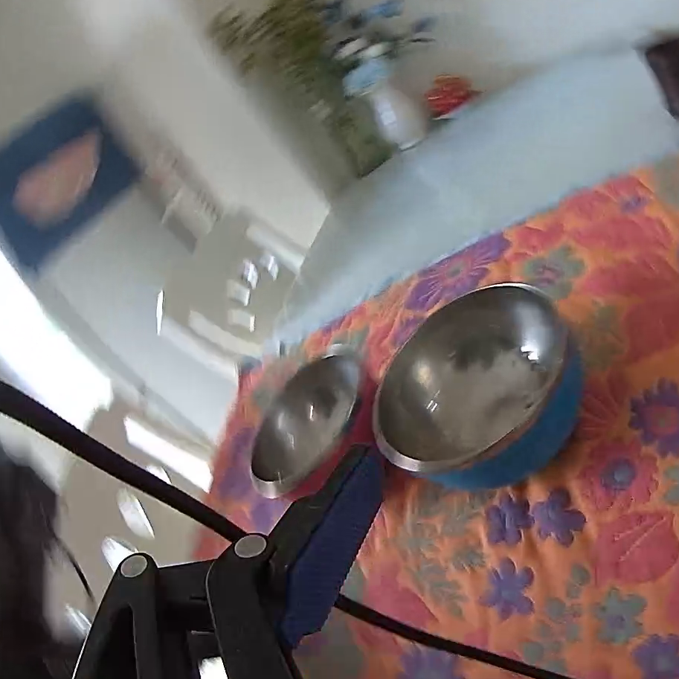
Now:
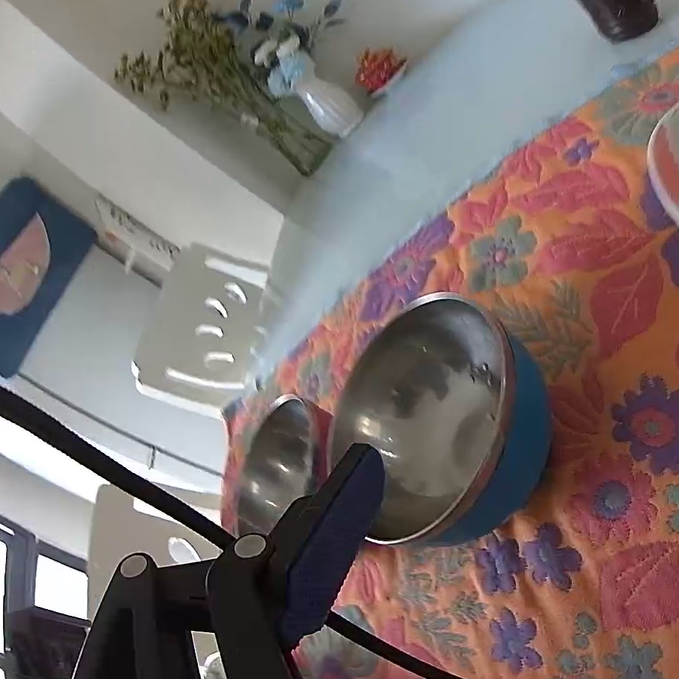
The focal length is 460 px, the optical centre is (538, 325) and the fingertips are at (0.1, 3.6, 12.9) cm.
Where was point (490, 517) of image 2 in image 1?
[510, 472]
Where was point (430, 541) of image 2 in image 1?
[453, 476]
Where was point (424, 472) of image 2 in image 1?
[458, 428]
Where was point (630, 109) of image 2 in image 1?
out of view
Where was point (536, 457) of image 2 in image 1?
[560, 432]
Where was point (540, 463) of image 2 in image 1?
[563, 438]
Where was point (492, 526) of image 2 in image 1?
[509, 482]
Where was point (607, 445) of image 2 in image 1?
[622, 431]
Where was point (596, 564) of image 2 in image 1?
[598, 525]
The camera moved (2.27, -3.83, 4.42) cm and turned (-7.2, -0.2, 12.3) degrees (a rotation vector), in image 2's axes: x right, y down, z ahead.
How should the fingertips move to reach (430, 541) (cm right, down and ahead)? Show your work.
Match in image 1: (453, 476)
Lens distortion: too large to triangulate
Depth ≈ 16.2 cm
Right of the camera ≈ -4.2 cm
Down from the camera ≈ 8.4 cm
Offset = (right, down, depth) - fingertips = (-4.2, 8.4, 16.2) - (0.1, 3.6, 12.9) = (-4.3, 4.8, 3.3) cm
Between the fingers? no
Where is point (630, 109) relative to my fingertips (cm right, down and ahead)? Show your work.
Match in image 1: out of view, so can't triangulate
Depth ≈ 30.2 cm
Right of the camera ≈ 6.6 cm
Down from the camera ≈ -15.6 cm
Offset = (right, down, depth) - fingertips = (6.6, -15.6, 30.2) - (0.1, 3.6, 12.9) = (6.5, -19.2, 17.3) cm
Between the fingers? no
